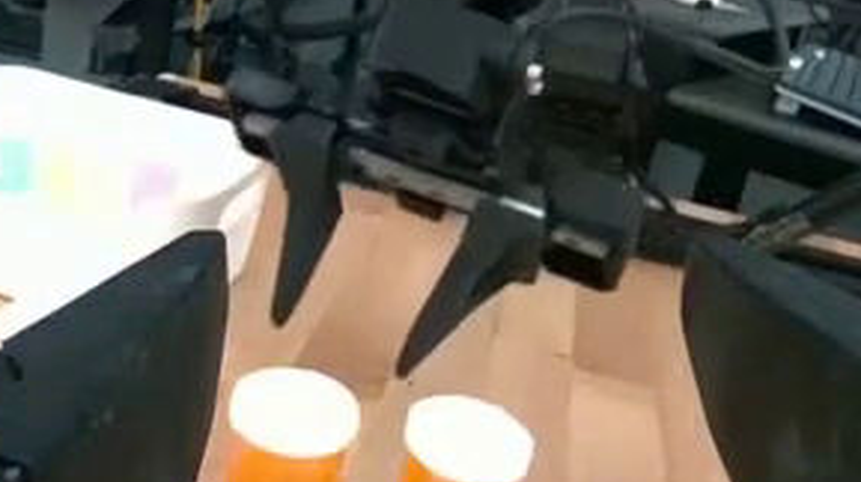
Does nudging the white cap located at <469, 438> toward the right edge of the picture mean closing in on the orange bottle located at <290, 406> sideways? no
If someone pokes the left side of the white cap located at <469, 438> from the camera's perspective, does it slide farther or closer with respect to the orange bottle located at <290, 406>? farther
